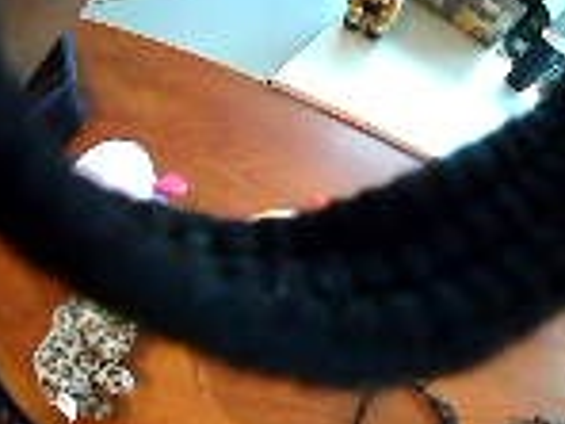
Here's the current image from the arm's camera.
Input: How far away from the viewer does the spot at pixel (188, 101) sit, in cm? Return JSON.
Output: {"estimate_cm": 48.2}
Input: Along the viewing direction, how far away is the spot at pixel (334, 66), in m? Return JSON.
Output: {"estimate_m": 0.500}
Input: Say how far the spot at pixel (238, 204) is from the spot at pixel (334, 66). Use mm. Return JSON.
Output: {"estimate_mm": 303}
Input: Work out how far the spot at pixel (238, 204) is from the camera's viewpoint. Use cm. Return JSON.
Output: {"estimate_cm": 40.4}
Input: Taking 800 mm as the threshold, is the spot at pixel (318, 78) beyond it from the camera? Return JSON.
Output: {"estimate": false}
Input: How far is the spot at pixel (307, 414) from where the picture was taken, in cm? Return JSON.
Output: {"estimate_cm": 29.6}
